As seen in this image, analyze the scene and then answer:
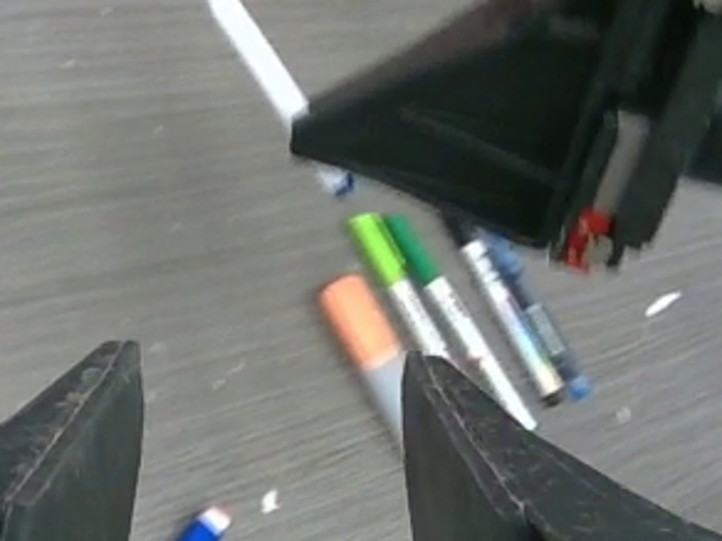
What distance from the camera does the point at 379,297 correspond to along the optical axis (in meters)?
0.51

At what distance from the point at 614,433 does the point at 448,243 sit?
0.14 metres

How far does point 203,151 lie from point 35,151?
8.6 centimetres

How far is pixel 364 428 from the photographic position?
0.47 m

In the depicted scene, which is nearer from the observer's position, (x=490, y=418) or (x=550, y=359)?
(x=490, y=418)

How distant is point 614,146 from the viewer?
0.24 m

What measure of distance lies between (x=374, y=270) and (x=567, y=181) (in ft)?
0.85

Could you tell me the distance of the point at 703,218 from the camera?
26.83 inches

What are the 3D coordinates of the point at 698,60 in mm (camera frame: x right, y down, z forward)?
(76, -47, 223)

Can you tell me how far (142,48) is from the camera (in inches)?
19.20

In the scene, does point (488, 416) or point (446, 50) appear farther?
point (446, 50)

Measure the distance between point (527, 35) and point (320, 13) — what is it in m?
0.34

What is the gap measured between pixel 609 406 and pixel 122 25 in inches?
13.45

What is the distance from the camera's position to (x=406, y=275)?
0.52 metres

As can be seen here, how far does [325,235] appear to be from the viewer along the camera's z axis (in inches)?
19.87

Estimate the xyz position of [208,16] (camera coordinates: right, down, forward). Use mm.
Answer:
(-83, -138, 520)

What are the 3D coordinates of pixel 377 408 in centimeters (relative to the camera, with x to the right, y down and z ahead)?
(0.7, 6.8, 48.1)

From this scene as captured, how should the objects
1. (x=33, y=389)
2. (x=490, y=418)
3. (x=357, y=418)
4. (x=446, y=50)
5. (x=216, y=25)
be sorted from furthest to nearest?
(x=216, y=25) > (x=357, y=418) > (x=33, y=389) > (x=446, y=50) > (x=490, y=418)

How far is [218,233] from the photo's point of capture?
471 mm

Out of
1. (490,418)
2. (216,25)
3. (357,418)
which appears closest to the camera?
(490,418)

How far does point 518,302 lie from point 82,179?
0.819 ft

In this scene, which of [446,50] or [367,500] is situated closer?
[446,50]

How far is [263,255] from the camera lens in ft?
1.57
